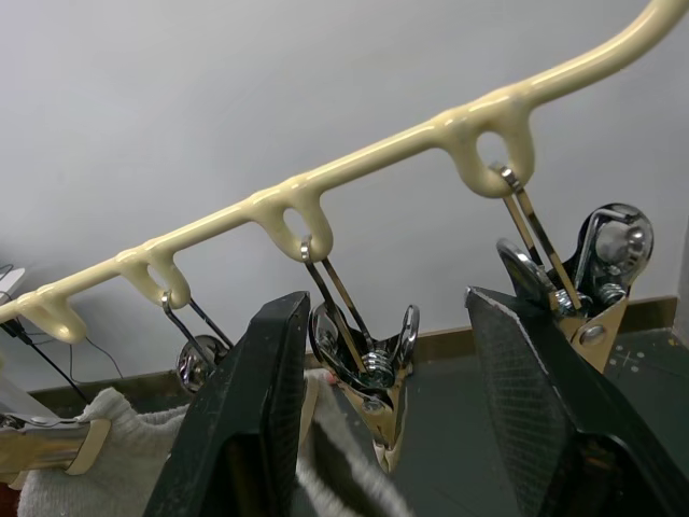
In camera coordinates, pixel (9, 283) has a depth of 87 centimetres.
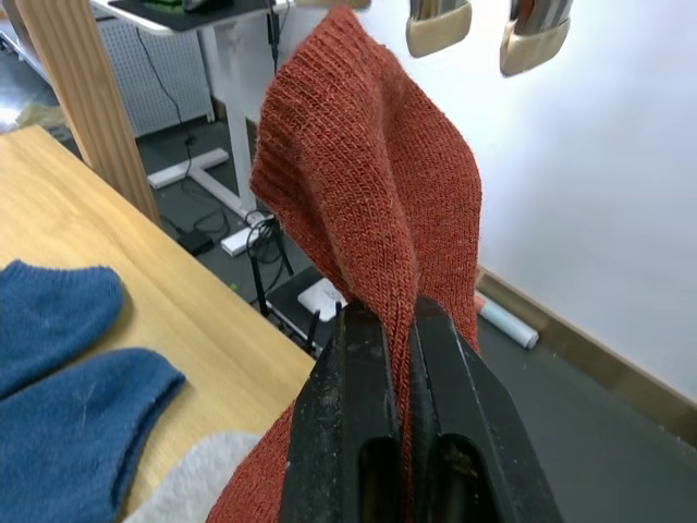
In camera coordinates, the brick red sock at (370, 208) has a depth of 9 centimetres.
